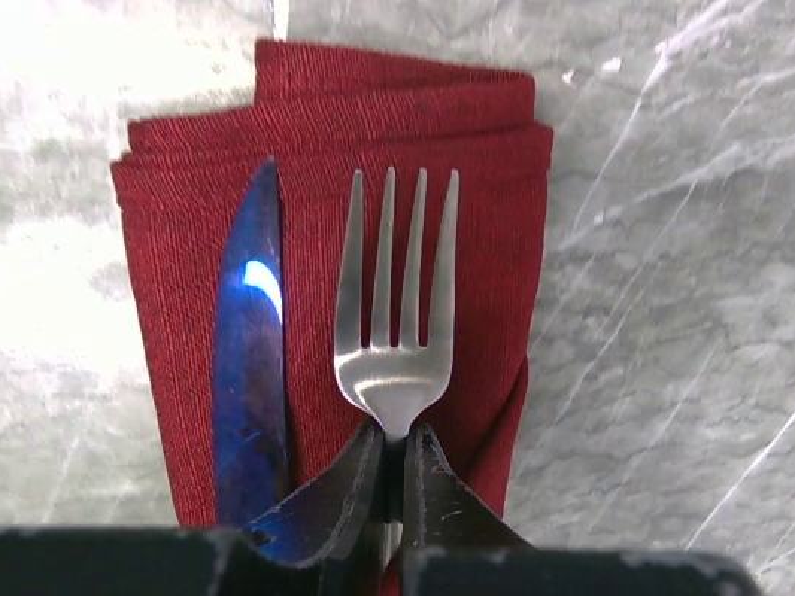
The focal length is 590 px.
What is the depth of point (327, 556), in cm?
6.3
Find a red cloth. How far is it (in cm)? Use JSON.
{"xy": [339, 111], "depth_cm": 12.0}
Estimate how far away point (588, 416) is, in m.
0.177
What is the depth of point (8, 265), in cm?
13.6
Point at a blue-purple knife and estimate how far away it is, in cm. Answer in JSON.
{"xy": [249, 416], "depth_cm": 13.9}
